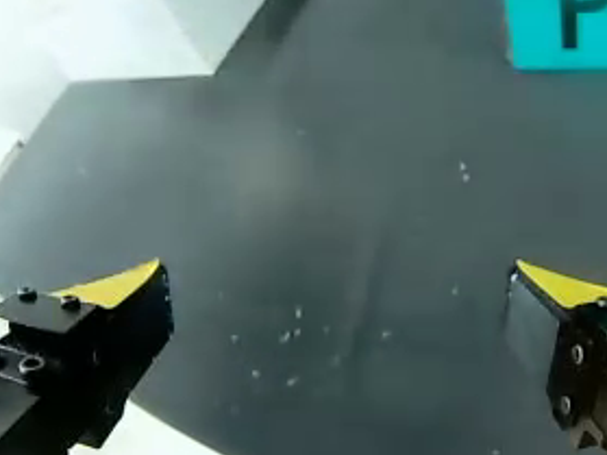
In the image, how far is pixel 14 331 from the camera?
0.076m

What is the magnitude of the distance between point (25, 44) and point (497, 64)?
156.1cm

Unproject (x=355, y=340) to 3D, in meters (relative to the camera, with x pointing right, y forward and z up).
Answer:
(0.035, 0.320, -0.082)

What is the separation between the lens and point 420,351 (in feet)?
0.973

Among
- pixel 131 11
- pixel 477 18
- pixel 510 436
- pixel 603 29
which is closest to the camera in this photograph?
pixel 510 436

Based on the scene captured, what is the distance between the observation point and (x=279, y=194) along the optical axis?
0.416m

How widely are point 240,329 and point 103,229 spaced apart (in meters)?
0.233

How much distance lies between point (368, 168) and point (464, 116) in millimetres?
96

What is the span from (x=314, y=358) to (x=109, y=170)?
1.226ft

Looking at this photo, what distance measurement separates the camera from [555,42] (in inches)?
12.88

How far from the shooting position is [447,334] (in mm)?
294

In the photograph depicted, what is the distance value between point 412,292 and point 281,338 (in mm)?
102

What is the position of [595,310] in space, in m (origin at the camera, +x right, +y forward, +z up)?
(0.055, 0.076, -0.019)

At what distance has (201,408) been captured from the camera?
0.340 m

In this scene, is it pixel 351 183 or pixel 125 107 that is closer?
pixel 351 183

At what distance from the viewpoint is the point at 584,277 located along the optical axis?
26.8 centimetres

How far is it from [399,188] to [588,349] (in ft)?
0.996

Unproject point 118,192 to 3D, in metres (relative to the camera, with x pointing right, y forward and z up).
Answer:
(-0.220, 0.520, 0.032)

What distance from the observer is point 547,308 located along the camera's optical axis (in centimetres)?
8.8

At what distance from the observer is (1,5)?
1193 mm

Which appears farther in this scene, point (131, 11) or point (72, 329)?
point (131, 11)

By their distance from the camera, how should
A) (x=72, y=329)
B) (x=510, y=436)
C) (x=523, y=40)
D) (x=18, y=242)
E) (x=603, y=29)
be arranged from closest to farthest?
(x=72, y=329), (x=510, y=436), (x=603, y=29), (x=523, y=40), (x=18, y=242)

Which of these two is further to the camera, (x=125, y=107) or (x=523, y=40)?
(x=125, y=107)
